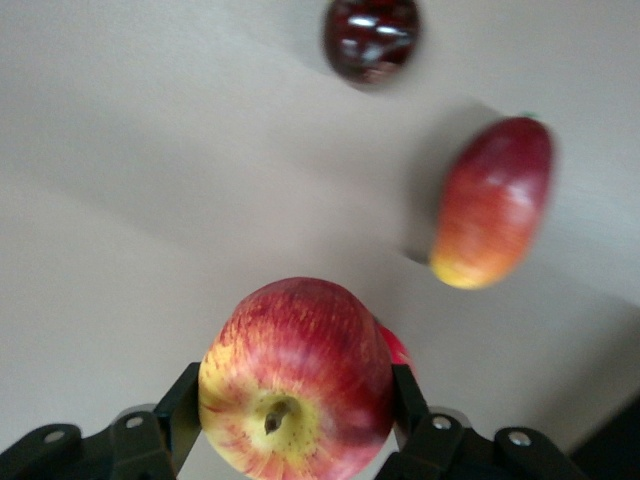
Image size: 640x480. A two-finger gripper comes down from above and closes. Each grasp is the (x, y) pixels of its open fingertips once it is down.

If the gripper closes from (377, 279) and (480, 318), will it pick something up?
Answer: No

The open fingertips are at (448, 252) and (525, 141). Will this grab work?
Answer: No

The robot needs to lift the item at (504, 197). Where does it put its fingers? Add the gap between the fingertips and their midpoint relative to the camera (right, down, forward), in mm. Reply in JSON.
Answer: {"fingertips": [[422, 188], [547, 210]], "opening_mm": 88, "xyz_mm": [111, -30, 265]}

